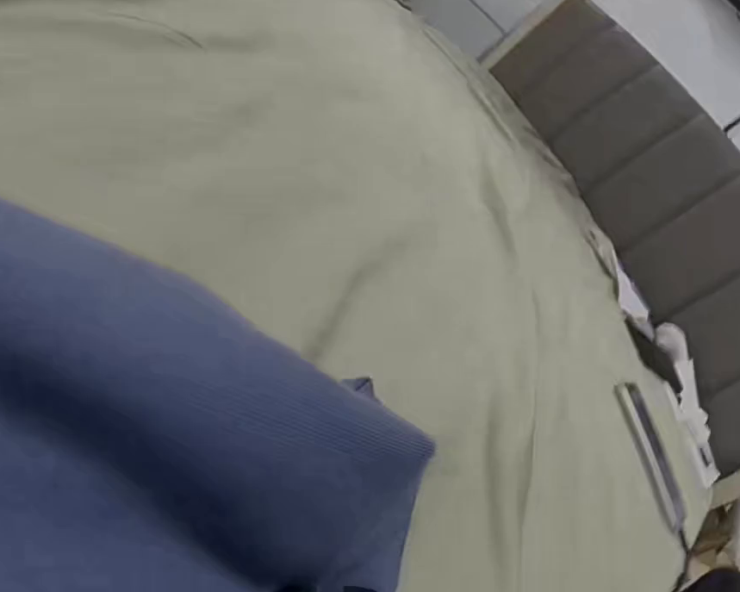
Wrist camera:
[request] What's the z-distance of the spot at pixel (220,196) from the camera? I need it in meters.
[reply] 0.168 m
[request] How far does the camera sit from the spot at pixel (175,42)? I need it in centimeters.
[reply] 21.4 cm
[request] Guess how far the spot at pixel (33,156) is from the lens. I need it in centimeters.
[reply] 12.0 cm
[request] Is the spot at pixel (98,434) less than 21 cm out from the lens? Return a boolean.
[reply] True
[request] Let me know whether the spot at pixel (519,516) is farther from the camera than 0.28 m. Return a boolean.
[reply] False
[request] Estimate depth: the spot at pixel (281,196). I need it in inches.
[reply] 7.6 in
